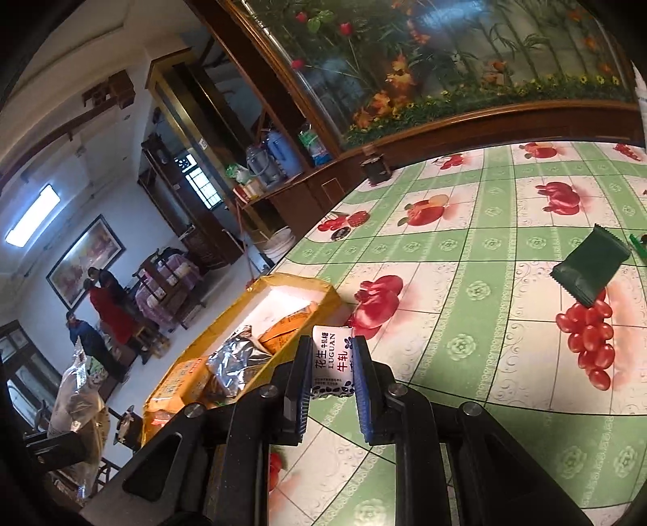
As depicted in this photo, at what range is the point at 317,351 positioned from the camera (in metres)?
0.114

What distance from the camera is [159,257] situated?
8.624 ft

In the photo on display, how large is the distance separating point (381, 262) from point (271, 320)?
0.535ft

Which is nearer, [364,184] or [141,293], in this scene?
[364,184]

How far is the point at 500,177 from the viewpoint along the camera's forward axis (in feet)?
0.974

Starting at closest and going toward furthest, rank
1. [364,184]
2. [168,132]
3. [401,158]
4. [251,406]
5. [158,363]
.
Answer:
1. [251,406]
2. [364,184]
3. [401,158]
4. [158,363]
5. [168,132]

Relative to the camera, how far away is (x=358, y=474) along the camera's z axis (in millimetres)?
127

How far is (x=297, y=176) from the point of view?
4.871 ft

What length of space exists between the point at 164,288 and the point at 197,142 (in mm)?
1793

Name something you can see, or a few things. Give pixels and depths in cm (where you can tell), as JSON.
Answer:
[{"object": "silver packet", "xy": [239, 356], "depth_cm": 22.2}, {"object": "cloth", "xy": [465, 263], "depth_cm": 22.1}, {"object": "dark green foil snack packet", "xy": [590, 267]}]

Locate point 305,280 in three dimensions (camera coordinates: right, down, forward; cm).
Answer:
(-2.6, 0.2, 27.0)

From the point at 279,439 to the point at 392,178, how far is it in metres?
0.559

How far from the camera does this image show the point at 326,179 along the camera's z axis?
1.411 m

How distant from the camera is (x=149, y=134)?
2.441 meters

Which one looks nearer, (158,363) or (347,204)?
(347,204)

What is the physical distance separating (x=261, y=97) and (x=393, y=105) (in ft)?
2.733

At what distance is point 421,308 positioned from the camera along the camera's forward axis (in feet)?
0.700

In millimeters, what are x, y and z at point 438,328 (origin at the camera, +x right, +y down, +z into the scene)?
(88, 41, 187)
